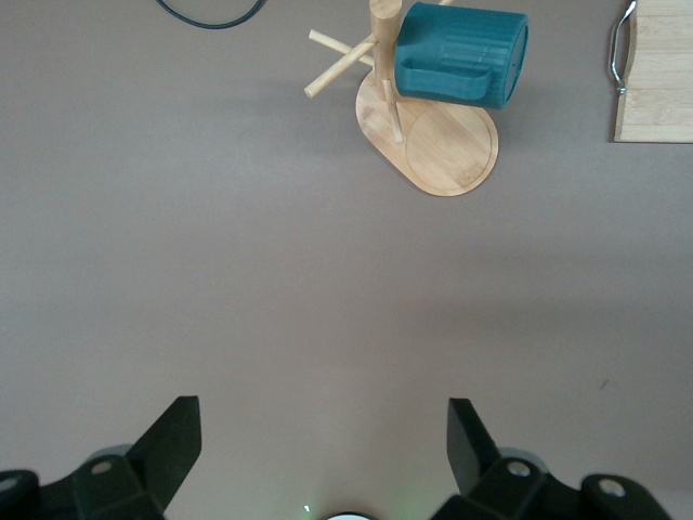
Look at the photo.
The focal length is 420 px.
The distance between the lens and the spot at x=670, y=368 is 0.626m.
Along the depth axis, the spot at x=155, y=320 lies beyond the spot at x=656, y=87 by 0.122m.
The distance from the spot at x=298, y=270 to the spot at x=670, y=368 is 0.582m.
Relative to the camera, the spot at x=298, y=270 sits at a depth of 0.643m.
The distance separating the spot at x=656, y=87 and the spot at x=414, y=161 is roughly 0.330m.
Looking through the camera, the spot at x=472, y=288 is about 0.629m away.
The spot at x=49, y=291 is at a depth of 0.678m.
